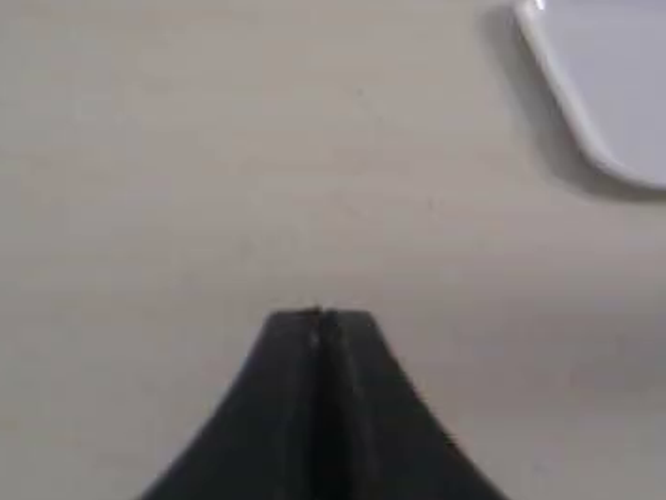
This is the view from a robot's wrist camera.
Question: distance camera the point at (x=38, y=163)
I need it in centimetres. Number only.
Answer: 47.3

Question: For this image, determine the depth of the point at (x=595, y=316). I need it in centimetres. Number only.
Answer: 40.3

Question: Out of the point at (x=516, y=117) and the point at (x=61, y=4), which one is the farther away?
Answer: point at (x=61, y=4)

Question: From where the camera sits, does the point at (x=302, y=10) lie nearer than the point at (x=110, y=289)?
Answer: no

